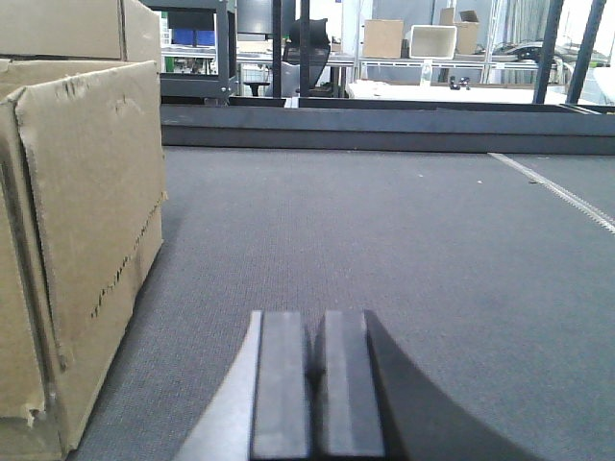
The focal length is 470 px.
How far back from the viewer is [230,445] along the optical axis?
0.231 ft

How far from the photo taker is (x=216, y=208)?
64.9 centimetres

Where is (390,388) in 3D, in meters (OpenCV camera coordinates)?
(0.014, 0.030, 0.082)

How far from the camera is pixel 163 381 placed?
335 mm

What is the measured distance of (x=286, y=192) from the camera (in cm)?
71.9

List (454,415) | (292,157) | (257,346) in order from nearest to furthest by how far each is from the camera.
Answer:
(454,415) < (257,346) < (292,157)

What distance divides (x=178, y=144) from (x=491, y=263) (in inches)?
26.22

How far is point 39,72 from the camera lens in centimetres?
46.1

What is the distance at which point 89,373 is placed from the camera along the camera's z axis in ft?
0.960

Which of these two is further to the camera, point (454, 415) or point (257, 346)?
point (257, 346)

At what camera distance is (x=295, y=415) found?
0.076 metres

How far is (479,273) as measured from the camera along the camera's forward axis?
49.6 centimetres

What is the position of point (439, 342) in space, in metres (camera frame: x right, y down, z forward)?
(0.107, 0.103, 0.385)

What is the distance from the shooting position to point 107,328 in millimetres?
326

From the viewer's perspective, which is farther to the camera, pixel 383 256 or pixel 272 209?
pixel 272 209

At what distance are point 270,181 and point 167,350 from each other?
16.97 inches

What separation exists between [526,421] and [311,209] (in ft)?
1.294

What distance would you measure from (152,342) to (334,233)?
0.268 meters

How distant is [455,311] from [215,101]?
1.358 metres

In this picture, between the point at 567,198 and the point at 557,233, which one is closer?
the point at 557,233

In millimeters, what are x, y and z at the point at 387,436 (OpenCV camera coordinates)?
(12, 33, 72)

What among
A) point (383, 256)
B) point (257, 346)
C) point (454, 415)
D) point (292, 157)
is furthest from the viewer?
point (292, 157)

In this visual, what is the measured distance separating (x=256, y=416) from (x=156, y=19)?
1.120m
